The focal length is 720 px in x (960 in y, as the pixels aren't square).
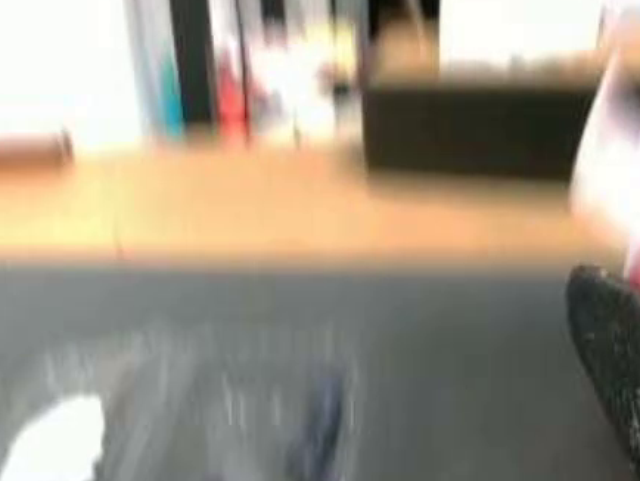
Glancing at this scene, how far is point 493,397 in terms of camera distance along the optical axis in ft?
1.557

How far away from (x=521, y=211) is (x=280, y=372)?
27.6 cm

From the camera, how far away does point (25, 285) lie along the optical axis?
632mm

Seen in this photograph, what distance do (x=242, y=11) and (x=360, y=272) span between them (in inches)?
27.55

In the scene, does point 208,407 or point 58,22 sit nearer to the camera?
point 208,407

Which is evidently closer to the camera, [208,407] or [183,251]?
[208,407]

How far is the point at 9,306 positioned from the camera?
604 millimetres

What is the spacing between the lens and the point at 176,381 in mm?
506

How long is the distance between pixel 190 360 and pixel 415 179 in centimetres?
28.7

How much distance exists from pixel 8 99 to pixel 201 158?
23.1 centimetres

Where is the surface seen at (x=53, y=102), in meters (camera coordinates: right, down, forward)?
(-0.295, -0.114, 0.757)

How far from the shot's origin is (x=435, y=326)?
0.544 meters

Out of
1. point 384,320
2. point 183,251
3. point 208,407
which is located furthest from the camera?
point 183,251

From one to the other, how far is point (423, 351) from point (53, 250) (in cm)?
37.8

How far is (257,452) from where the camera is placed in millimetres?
440

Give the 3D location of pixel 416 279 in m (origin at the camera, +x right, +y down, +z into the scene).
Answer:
(0.074, 0.024, 0.597)

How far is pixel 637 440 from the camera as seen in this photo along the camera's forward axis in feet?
0.364

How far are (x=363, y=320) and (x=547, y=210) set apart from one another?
21.7cm

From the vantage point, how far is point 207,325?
563 mm

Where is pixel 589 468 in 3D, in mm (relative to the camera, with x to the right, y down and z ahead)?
(145, 94, 419)

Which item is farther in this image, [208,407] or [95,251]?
[95,251]

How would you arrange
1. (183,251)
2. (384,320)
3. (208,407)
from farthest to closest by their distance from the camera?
(183,251)
(384,320)
(208,407)

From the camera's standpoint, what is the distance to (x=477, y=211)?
0.679 meters
